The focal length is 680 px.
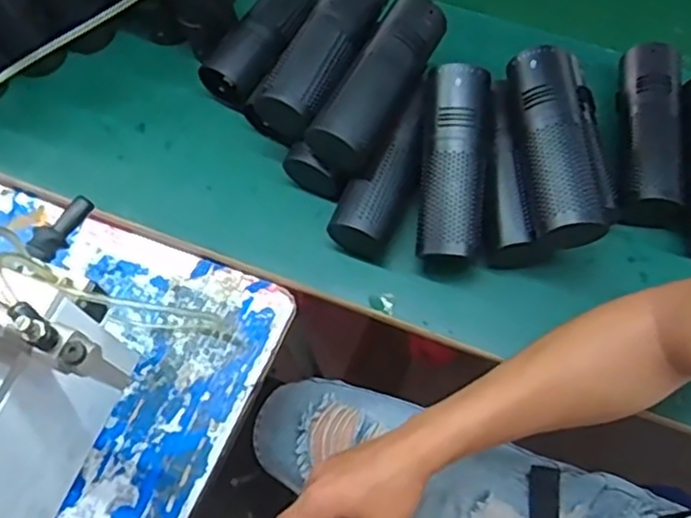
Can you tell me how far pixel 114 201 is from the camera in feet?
2.137

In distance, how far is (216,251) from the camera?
626mm

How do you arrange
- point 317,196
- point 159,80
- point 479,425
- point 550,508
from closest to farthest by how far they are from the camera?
point 479,425 < point 550,508 < point 317,196 < point 159,80

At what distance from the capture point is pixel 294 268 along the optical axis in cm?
61.0

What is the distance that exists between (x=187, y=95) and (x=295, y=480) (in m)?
0.400

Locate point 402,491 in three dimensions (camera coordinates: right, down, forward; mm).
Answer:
(41, 167, 488)

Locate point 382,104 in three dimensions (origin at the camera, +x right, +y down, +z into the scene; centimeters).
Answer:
(3.0, -12.7, 55.7)

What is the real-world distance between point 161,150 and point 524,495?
18.31 inches

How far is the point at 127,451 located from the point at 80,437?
0.040 meters

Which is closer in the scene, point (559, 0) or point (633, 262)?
point (633, 262)

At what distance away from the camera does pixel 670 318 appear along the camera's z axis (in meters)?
0.476

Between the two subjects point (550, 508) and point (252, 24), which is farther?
point (252, 24)

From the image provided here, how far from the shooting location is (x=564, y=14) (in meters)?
0.781

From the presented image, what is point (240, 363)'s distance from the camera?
1.950 ft

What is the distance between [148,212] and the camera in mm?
646

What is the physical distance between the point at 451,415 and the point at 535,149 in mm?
220

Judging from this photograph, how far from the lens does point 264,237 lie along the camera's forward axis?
2.050 ft

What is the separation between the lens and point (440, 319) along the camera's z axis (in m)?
0.584

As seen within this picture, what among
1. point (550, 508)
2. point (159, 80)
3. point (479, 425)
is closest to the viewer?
point (479, 425)

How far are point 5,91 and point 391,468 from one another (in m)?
0.541

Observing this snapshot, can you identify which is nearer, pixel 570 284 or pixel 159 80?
pixel 570 284

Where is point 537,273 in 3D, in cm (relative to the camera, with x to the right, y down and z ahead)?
(16.8, 1.3, 59.1)

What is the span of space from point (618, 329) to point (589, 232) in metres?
0.077
